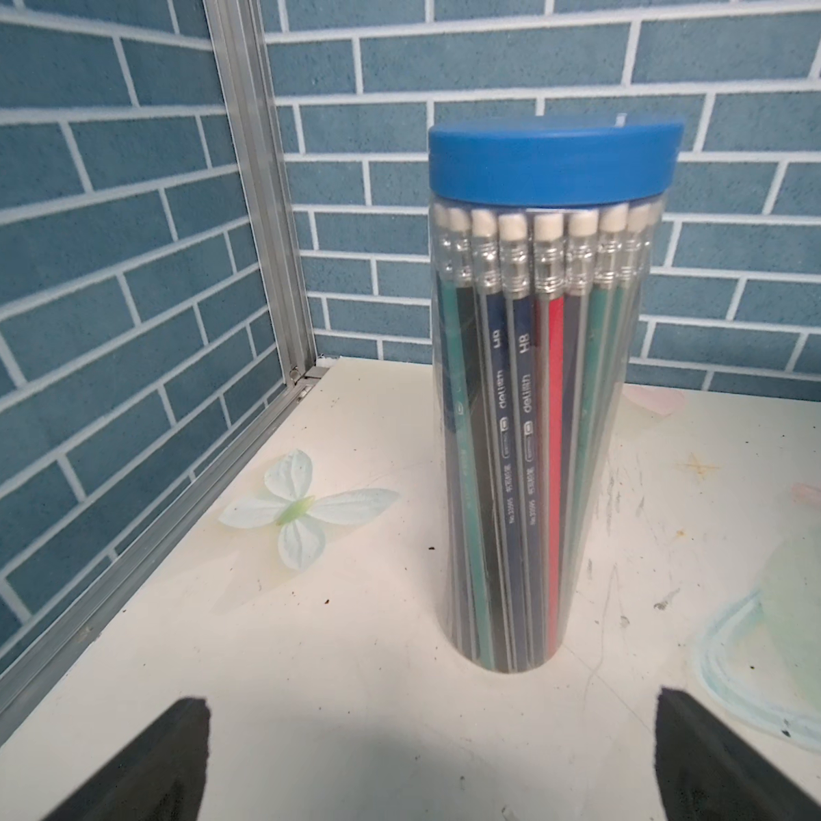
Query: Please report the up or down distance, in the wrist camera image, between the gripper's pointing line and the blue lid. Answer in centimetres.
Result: up 9.4
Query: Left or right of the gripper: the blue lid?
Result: right
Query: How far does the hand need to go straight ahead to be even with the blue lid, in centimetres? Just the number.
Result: 5.7
